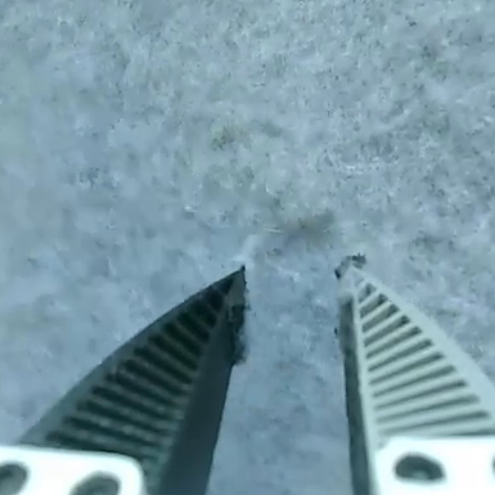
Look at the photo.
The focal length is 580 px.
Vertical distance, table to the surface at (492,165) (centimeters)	0.0
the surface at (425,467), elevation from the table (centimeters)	5.7
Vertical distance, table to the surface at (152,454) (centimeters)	6.6
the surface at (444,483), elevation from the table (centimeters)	6.1
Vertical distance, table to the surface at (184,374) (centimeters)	5.0
